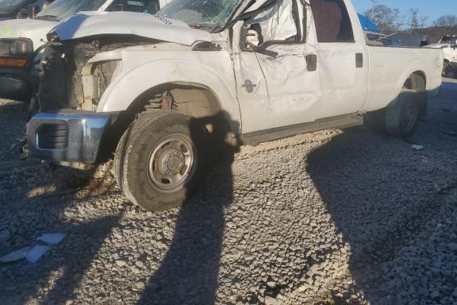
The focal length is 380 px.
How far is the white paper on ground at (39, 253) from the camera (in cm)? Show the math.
Edge pixels: (28, 261), (47, 245)
Physical size: about 17.7 cm
Size in pixels = sqrt((47 - 28)^2 + (261 - 245)^2) = 25 px
Depth = focal length * physical size / size in pixels = 380 * 17.7 / 25 = 269.0 cm
